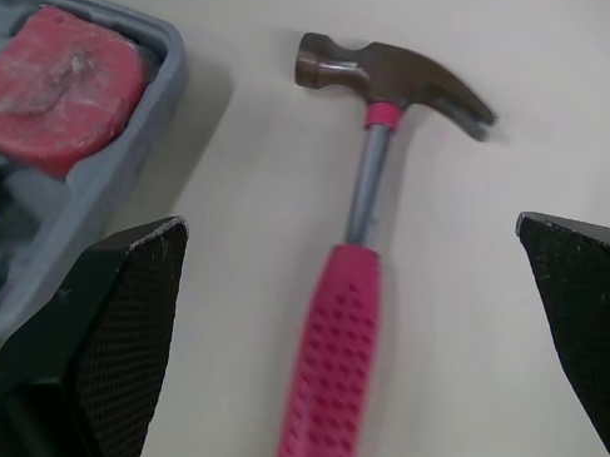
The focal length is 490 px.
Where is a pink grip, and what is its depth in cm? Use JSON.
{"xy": [341, 328], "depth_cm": 13.9}
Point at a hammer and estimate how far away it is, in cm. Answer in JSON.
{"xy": [391, 78], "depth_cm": 17.4}
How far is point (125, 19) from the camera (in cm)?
17.6
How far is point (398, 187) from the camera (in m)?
0.169
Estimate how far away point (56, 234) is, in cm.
14.7
